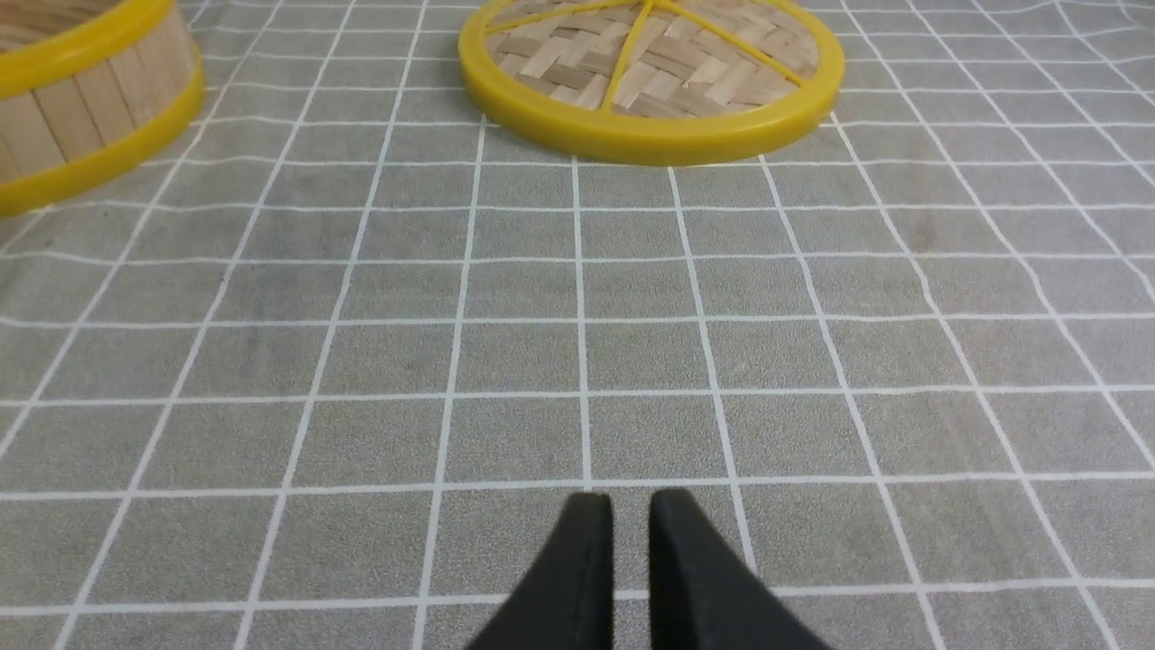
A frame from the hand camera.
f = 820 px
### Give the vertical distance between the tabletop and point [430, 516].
~0.0 cm

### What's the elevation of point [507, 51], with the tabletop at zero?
~2.1 cm

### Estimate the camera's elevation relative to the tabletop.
~21.8 cm

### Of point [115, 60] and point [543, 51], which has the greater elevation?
point [115, 60]

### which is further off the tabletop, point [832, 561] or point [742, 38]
point [742, 38]

